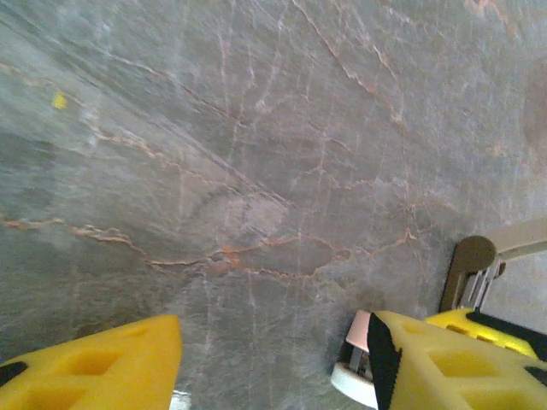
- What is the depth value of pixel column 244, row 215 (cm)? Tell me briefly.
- From the lens, pixel column 244, row 215 is about 12.2 cm away.
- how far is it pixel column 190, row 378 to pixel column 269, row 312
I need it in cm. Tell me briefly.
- Straight-line distance, pixel column 190, row 378 to pixel column 269, row 312: 3.8 cm.
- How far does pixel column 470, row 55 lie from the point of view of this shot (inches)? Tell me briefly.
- The camera sees pixel column 470, row 55 at a depth of 9.3 in.
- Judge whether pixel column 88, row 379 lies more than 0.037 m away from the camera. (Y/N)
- Y.
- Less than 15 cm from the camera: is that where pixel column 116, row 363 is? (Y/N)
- Y.
